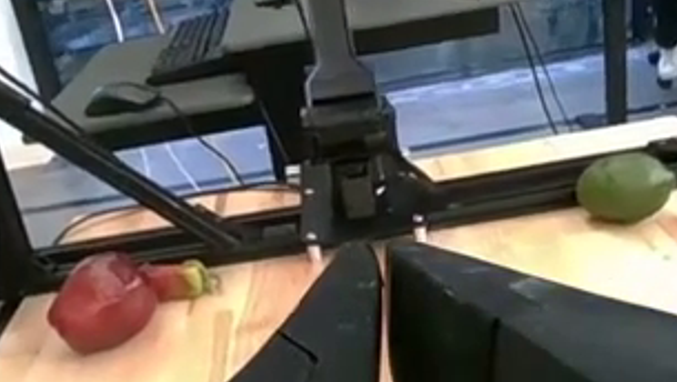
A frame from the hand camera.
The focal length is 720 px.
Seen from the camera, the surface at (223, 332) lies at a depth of 616 mm.
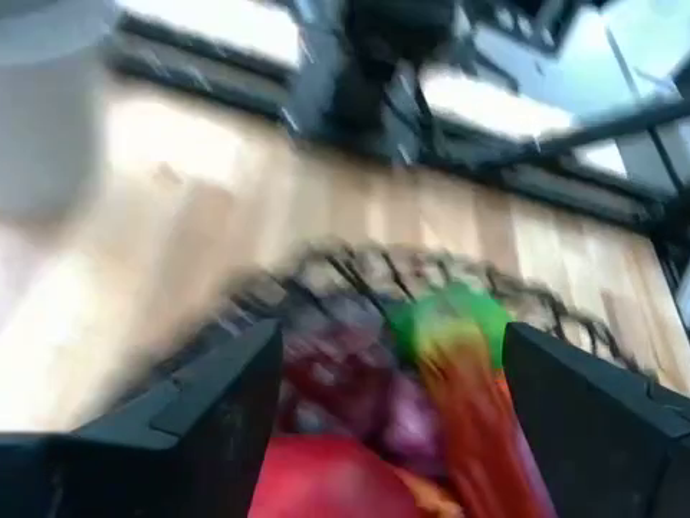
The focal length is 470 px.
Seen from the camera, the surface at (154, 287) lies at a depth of 309 mm.
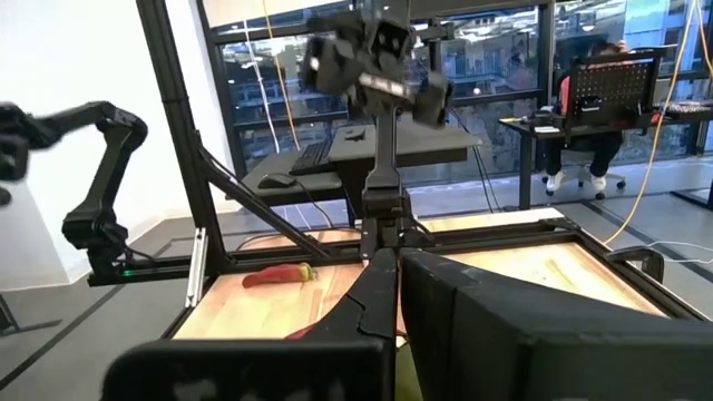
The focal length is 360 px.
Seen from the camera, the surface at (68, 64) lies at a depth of 2434 mm.
